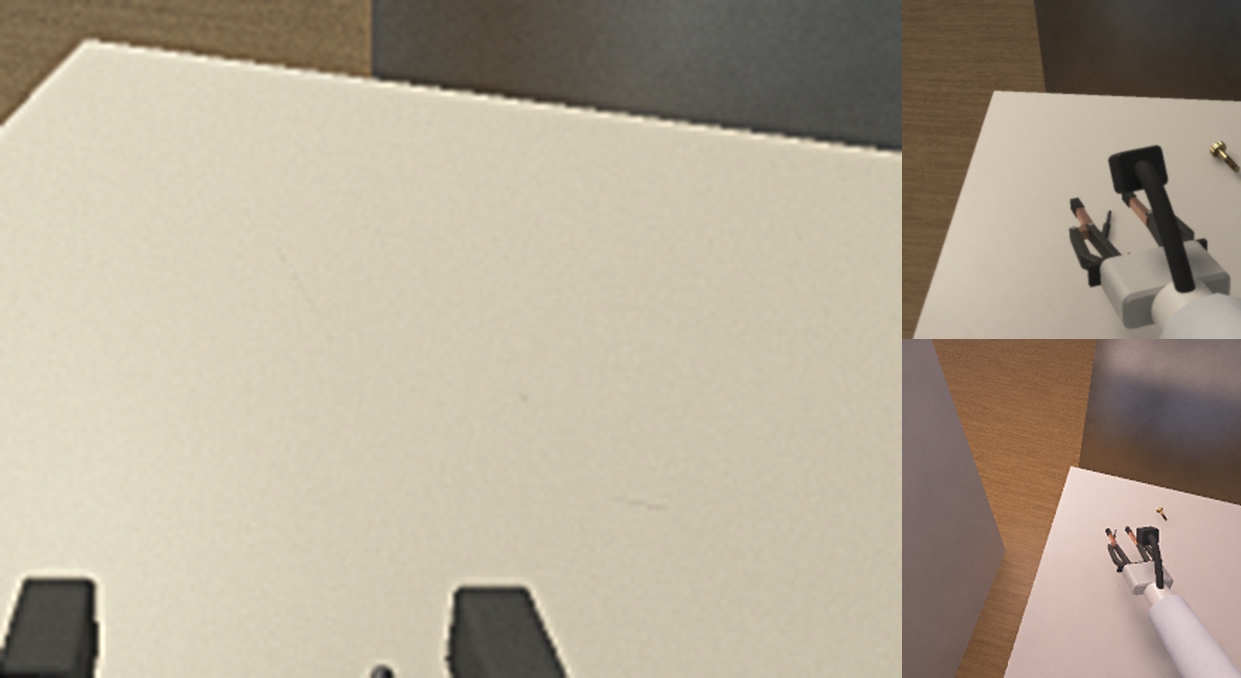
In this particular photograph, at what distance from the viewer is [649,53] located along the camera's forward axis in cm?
63.6

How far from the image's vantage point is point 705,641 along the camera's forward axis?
7.77 inches

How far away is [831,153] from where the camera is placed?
0.997ft

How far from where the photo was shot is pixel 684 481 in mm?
223
